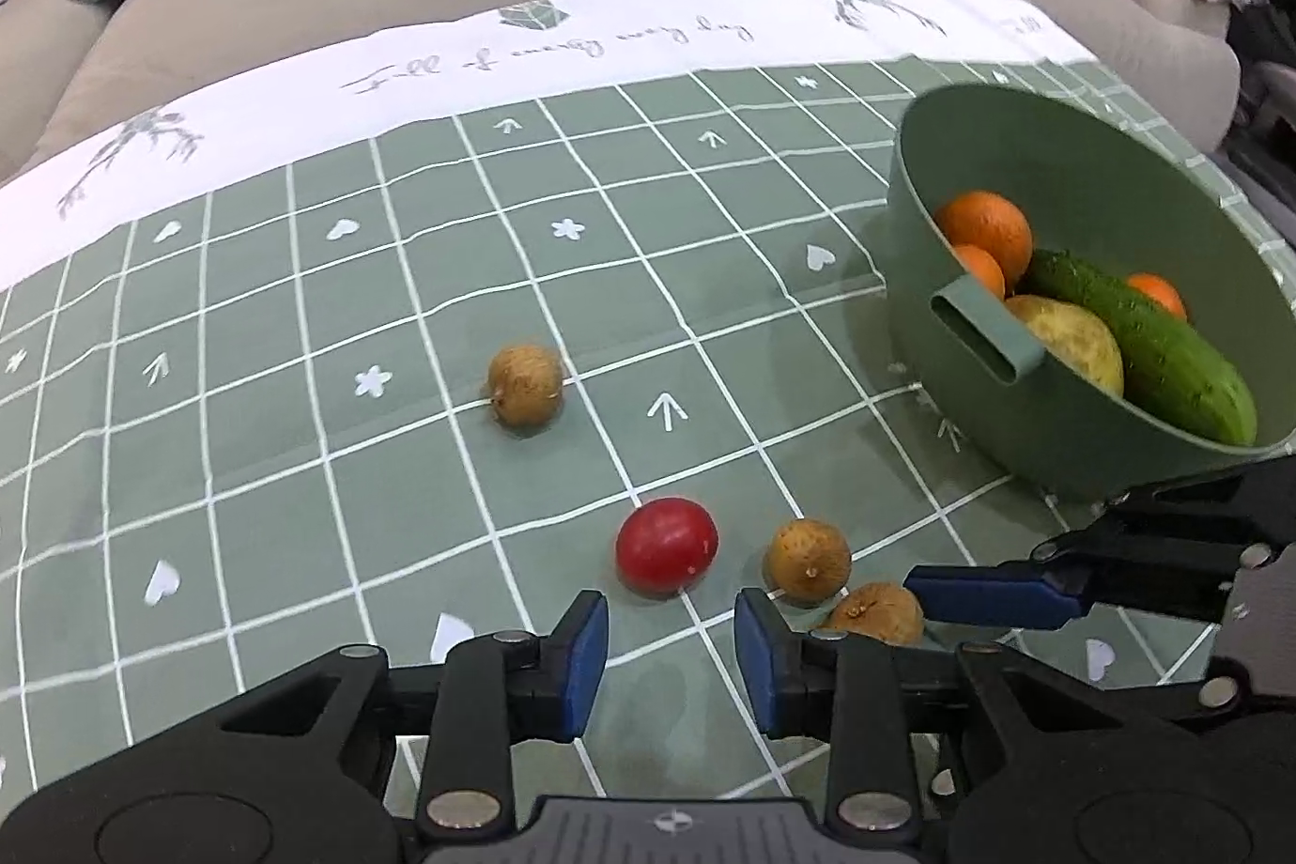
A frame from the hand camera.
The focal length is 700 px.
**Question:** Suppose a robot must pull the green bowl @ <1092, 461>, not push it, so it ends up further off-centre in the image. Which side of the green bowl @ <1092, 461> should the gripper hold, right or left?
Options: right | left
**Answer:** right

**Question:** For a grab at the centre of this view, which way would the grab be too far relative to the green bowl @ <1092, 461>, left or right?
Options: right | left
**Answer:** left

